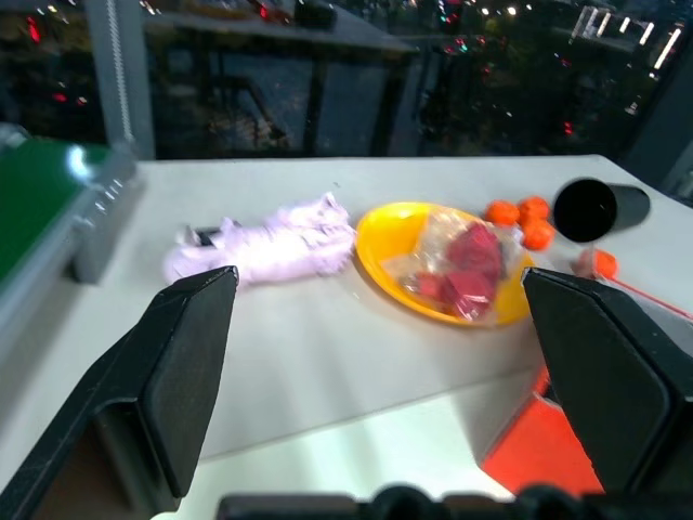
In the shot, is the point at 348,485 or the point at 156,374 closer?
the point at 156,374

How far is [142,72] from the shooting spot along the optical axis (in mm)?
614

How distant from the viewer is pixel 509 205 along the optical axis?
54.0cm

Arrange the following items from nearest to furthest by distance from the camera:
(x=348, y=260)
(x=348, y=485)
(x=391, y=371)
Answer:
(x=348, y=485) < (x=391, y=371) < (x=348, y=260)

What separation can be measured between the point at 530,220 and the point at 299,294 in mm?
320

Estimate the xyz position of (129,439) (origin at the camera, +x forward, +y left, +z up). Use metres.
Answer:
(0.061, 0.031, -0.025)

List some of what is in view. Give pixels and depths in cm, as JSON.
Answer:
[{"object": "yellow bowl", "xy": [388, 236], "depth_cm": 46.5}]

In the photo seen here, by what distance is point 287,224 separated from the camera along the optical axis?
378 mm

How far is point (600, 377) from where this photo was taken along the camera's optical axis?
0.074 m

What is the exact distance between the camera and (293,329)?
35.3 cm

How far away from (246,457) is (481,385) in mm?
186

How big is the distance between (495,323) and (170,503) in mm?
345

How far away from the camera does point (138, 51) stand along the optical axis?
589mm

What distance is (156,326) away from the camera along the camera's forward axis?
0.070 meters

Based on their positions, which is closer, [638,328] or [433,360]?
[638,328]

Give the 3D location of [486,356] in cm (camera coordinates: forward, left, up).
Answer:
(36.6, -12.0, -8.1)

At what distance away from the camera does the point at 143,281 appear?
364 mm

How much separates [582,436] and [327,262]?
31.4 cm
